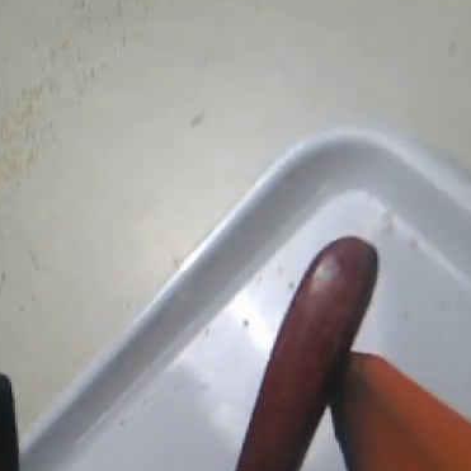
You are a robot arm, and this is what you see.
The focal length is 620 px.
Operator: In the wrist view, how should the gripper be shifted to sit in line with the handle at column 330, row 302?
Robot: 2.4 cm to the right, 2.8 cm up.
